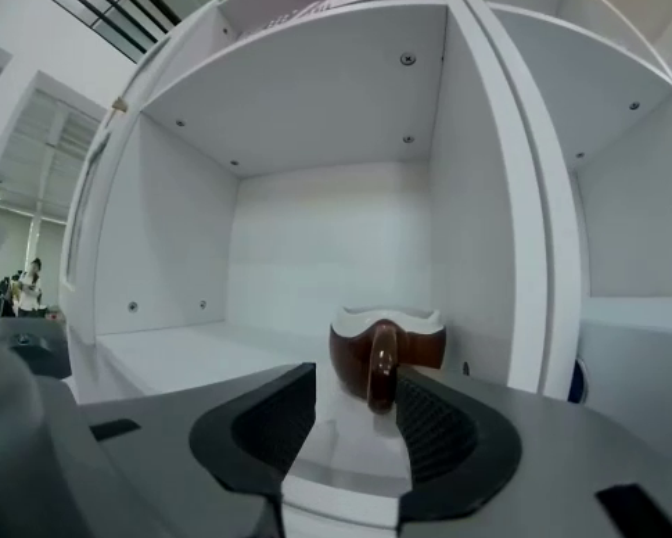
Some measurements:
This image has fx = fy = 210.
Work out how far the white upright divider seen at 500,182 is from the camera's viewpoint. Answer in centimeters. The camera is 7.6 centimeters from the white upright divider seen at 500,182.
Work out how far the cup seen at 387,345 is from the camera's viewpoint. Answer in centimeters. The camera is 11.0 centimeters from the cup seen at 387,345.
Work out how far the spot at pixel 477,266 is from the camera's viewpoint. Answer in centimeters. The camera is 11.2 centimeters from the spot at pixel 477,266.
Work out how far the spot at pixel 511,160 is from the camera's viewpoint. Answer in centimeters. The camera is 6.7 centimeters from the spot at pixel 511,160.
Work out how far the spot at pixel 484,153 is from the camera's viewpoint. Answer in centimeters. The camera is 8.9 centimeters from the spot at pixel 484,153.
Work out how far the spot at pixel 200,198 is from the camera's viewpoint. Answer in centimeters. The camera is 34.4 centimeters from the spot at pixel 200,198.
